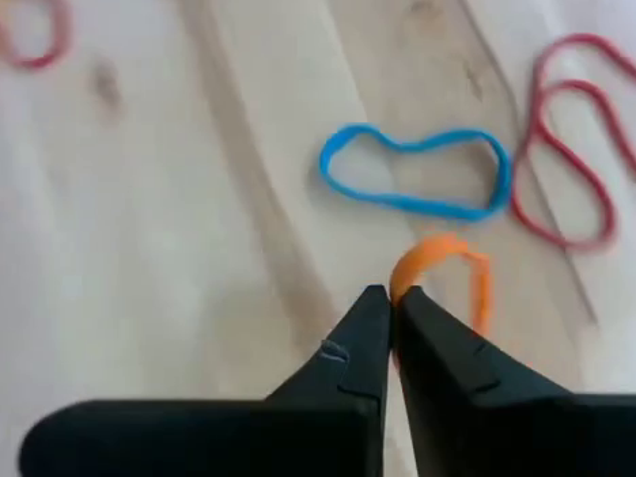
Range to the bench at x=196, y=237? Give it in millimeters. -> Close to 172 mm.
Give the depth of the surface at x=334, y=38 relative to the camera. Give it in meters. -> Somewhere near 0.173 m.
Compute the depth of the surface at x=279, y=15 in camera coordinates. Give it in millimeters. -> Maybe 175 mm.
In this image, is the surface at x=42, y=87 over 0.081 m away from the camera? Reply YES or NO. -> YES
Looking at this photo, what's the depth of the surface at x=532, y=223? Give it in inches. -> That's 6.5 in.
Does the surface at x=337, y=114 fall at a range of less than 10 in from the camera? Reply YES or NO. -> YES
